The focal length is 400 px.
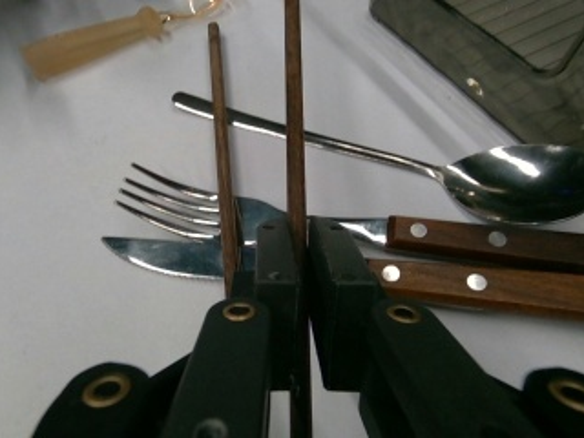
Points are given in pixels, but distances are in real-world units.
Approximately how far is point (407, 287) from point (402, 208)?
0.123 feet

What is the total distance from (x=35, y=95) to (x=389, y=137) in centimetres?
19.2

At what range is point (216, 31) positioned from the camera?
0.219 m

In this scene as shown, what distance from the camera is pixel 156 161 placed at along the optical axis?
0.181 meters

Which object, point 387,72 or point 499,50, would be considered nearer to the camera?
point 499,50

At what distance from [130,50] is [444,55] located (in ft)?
0.560

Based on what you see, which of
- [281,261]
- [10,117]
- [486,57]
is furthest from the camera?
[10,117]

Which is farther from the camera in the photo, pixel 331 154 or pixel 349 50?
pixel 349 50

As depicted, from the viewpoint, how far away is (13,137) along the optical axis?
195 mm

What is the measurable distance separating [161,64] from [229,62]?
3.9 centimetres

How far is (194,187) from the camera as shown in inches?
6.79

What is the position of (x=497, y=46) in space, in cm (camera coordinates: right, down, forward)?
(8.1, -6.8, 16.4)

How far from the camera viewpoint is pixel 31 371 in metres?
0.134

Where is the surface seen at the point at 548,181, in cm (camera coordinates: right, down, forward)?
(9.0, -1.3, 14.8)

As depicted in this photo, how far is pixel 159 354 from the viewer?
13.6cm

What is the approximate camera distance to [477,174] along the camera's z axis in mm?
161

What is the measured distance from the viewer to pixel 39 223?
0.547 feet

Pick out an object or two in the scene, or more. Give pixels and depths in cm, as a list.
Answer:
- fork (183, 208): 16.6 cm
